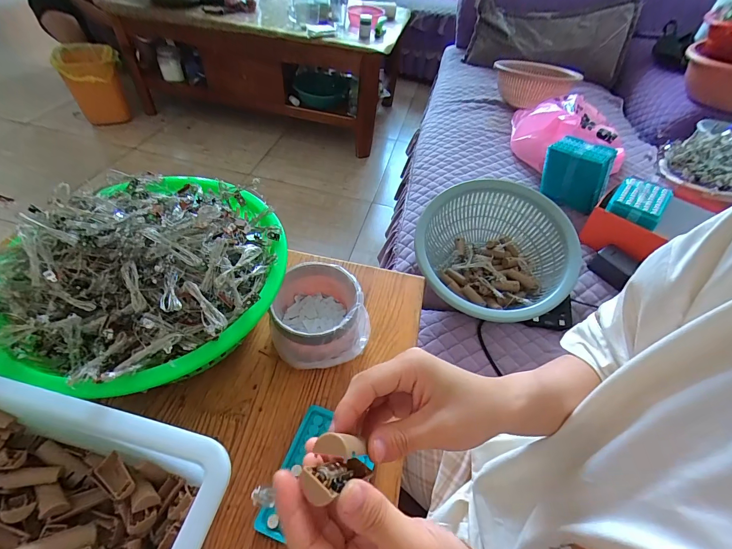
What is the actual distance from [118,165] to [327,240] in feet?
3.505

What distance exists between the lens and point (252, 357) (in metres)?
0.473

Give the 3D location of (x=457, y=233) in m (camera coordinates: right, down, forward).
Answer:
(0.200, -0.089, 0.755)

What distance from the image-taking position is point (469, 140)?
1020 millimetres

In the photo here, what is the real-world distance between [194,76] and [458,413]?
2.081 metres

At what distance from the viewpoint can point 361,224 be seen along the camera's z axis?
143.4 cm

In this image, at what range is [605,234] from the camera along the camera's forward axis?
73.4 centimetres

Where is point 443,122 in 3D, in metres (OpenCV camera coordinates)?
(0.247, -0.488, 1.110)

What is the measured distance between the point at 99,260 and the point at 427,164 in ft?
2.627

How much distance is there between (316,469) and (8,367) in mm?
341

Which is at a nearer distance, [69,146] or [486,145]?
[486,145]

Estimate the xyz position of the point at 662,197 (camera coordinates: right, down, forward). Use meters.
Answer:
(0.594, -0.154, 0.693)

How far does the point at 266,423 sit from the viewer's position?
16.46 inches

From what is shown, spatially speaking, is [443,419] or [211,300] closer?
[443,419]

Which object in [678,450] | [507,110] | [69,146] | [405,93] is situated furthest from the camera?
[405,93]

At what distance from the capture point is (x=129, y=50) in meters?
1.552

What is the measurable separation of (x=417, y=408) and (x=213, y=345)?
238 mm

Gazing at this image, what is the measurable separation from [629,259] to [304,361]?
0.668m

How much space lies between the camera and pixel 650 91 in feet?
3.884

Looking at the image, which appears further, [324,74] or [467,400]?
[324,74]

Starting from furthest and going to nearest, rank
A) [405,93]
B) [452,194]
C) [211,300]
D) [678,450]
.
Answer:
[405,93]
[452,194]
[211,300]
[678,450]

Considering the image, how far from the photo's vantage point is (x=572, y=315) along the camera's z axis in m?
0.675

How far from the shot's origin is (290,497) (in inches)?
6.82
